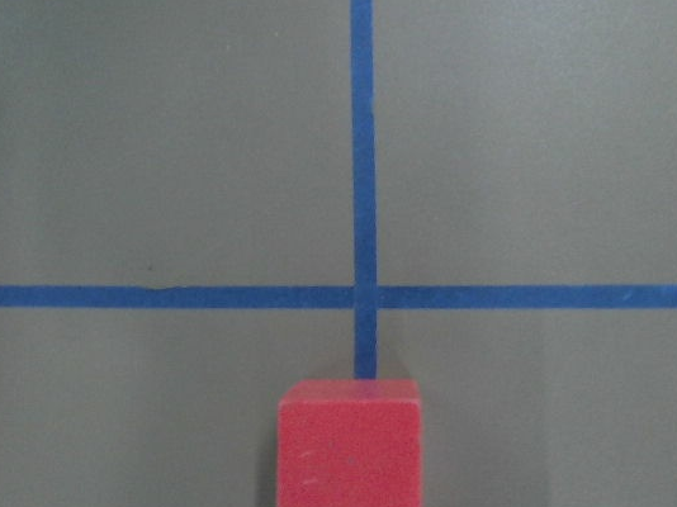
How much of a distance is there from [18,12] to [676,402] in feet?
1.152

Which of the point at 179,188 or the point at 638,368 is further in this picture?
the point at 179,188

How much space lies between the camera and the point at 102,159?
0.275 meters

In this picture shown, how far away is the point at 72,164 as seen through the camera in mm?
276

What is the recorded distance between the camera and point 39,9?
0.283 metres

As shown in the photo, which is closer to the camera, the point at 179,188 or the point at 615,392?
the point at 615,392

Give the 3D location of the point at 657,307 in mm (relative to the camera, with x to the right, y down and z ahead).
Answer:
(134, 23, 248)

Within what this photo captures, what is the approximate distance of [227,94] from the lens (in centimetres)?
27.1

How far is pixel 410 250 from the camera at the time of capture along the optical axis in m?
0.259

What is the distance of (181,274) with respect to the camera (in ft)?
0.877

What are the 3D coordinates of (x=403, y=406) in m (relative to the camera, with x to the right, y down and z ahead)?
(0.023, 0.054, 0.208)

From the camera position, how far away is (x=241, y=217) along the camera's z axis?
10.50 inches

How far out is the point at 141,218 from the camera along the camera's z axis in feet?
0.889

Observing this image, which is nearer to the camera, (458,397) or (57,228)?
(458,397)

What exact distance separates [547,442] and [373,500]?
8.7 cm

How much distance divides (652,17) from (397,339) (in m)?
0.180

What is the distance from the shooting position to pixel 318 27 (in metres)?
0.269

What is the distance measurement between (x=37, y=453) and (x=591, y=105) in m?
0.295

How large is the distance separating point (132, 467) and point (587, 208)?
0.760 ft

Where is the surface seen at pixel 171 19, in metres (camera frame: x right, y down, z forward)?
(-0.080, -0.112, 0.277)

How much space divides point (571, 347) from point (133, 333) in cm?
19.3
